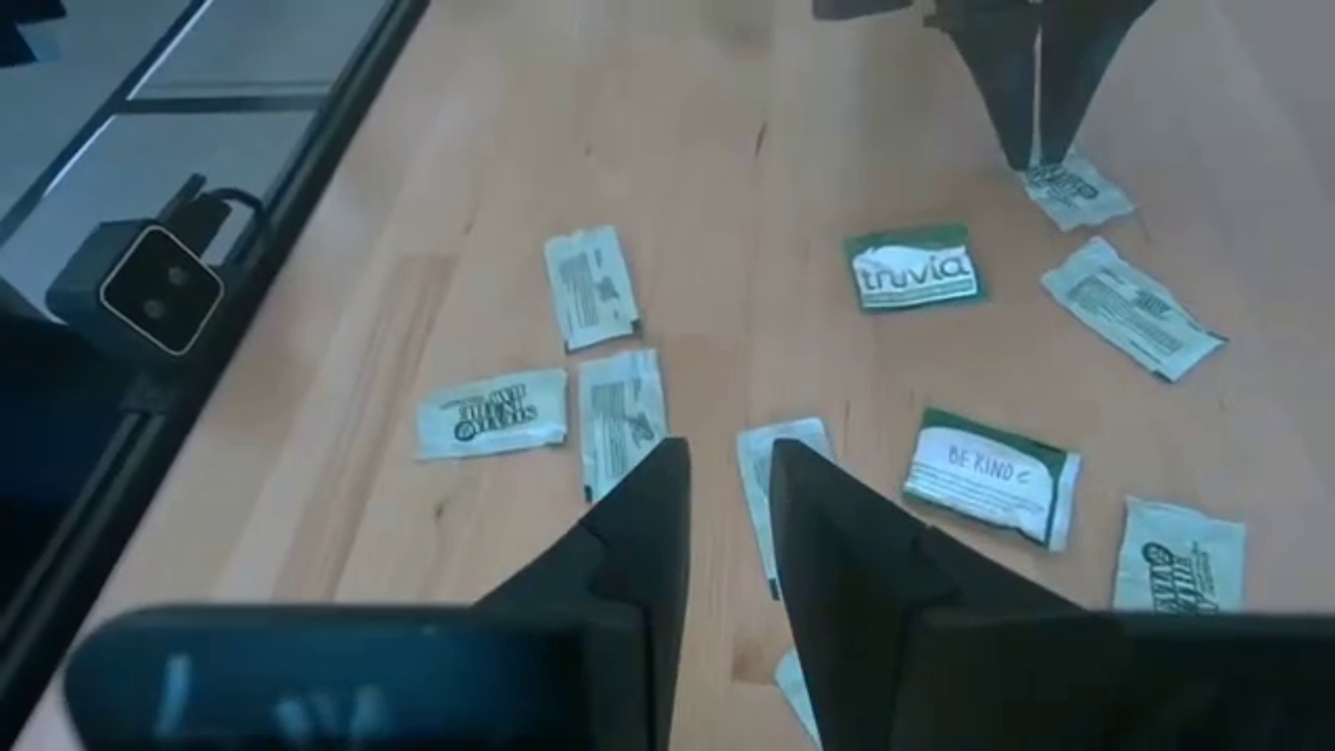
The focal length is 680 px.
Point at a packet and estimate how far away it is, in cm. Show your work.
Pixel: (605, 407)
Edge pixels: (581, 429), (666, 418)
Apparent span = √((666 - 581)² + (429 - 418)²) = 86 px
True span ≈ 3.3 cm
Depth = focal length · true span / apparent span = 680 · 3.3 / 86 = 26.1 cm
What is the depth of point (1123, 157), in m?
0.308
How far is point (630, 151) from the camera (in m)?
0.350
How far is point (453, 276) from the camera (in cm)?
31.6
